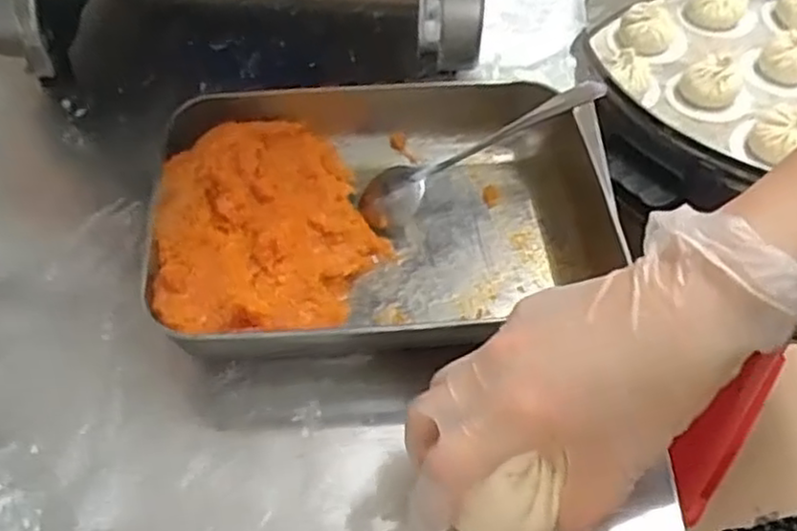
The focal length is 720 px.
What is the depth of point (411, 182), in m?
0.45
